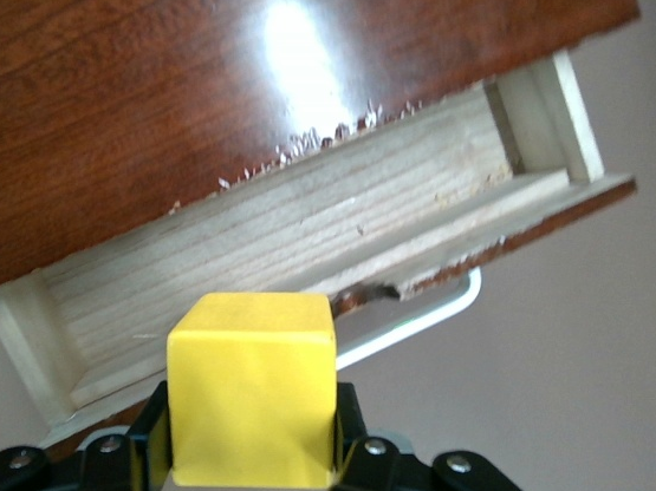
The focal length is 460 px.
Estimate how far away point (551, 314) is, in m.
0.45
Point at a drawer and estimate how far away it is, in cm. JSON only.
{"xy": [426, 191], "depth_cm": 29.1}
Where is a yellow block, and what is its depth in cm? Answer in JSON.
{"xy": [251, 354], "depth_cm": 13.3}
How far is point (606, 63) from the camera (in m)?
0.44
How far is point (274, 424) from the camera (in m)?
0.14
